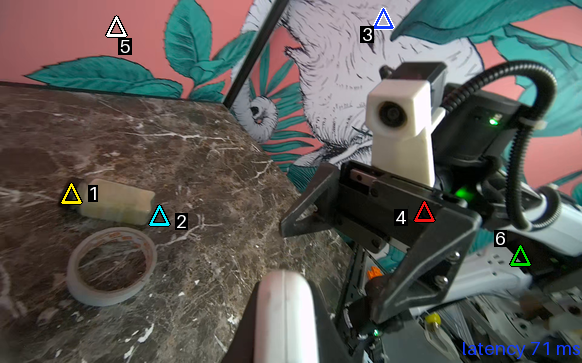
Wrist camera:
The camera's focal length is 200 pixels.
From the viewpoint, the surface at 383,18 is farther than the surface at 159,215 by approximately 213mm.
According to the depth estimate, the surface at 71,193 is 276mm from the camera.
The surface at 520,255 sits 345mm from the camera.
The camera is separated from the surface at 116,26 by 442mm.
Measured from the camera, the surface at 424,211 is 149mm away.
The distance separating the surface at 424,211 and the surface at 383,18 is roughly 643mm.
